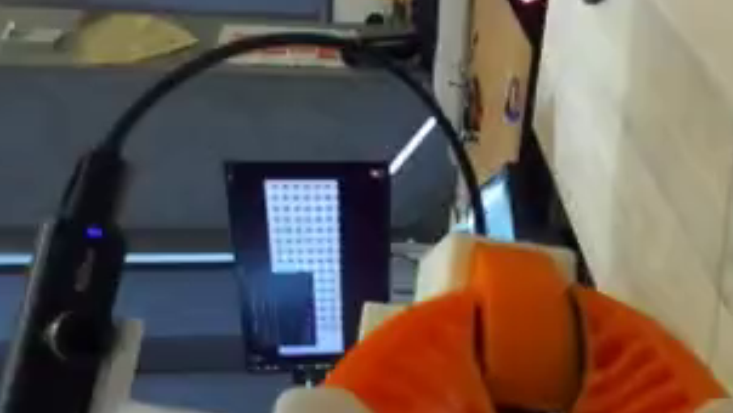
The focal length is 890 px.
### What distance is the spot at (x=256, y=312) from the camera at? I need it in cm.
I'd estimate 224.5 cm.

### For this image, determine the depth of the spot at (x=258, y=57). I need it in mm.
I'd estimate 3290 mm.

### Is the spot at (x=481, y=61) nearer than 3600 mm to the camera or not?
Yes

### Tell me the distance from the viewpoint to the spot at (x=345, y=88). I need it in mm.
3236 mm or so.

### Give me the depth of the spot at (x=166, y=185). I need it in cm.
Roughly 349.9 cm from the viewpoint.

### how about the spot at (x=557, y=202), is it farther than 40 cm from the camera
Yes

